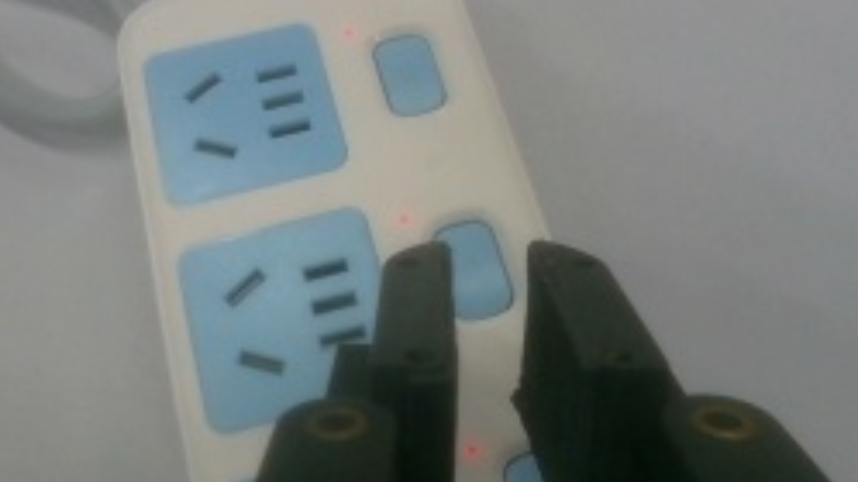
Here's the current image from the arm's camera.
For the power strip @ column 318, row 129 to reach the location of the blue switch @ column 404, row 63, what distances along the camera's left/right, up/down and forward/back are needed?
16 millimetres right, then 14 millimetres up, then 6 millimetres forward
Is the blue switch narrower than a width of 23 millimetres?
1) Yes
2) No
1
